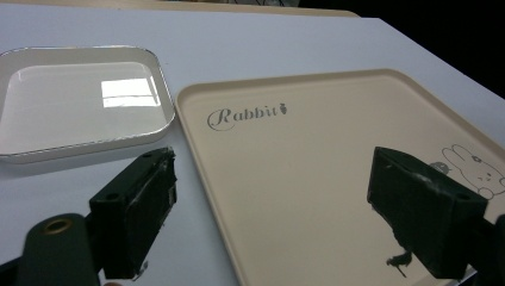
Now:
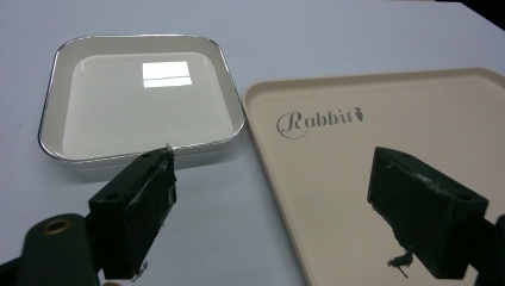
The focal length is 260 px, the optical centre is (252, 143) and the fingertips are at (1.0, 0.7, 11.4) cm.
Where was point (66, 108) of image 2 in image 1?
[0, 112]
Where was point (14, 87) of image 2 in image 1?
out of view
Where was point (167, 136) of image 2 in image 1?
[103, 132]
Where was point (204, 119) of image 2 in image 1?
[139, 117]
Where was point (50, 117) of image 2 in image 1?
out of view
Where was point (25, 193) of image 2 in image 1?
out of view
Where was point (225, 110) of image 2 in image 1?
[160, 108]
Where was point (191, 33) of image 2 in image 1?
[128, 45]
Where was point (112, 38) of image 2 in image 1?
[50, 50]
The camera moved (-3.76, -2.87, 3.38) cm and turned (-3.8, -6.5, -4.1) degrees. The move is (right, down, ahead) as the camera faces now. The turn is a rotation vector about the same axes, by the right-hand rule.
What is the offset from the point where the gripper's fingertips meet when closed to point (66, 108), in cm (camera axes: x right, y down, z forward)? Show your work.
Same point in image 1: (0, 112)
Lens distortion: small
With the camera's turn undone = (0, 112) rotated by (3.8, 6.5, 4.1) degrees = (52, 83)
Shift in y = 83 − 108 = -25 px
Pixels from centre = 83 − 143 = -60 px
Depth = (focal length × move down − pixels from centre × move ahead) ÷ shift = (260 × (-2.87) − (-60) × 3.38) ÷ (-25) = (-746.2 − (-202.8)) ÷ (-25) = -543.4 ÷ (-25) = 21.7 cm
Right of the camera ≈ -15.8 cm
Down from the camera ≈ -2.9 cm
Offset = (right, down, depth) − fingertips = (-15.8, -2.9, 21.7) − (1.0, 0.7, 11.4) = (-16.8, -3.6, 10.3) cm
If I closed now, would that point be between the fingertips? no
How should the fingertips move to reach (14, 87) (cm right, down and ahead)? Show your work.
Same point in image 1: out of view, so can't triangulate
Estimated depth ≈ 22.5 cm
Right of the camera ≈ -20.8 cm
Down from the camera ≈ -4.9 cm
Offset = (right, down, depth) − fingertips = (-20.8, -4.9, 22.5) − (1.0, 0.7, 11.4) = (-21.8, -5.6, 11.1) cm
If I closed now, would that point be between the fingertips? no
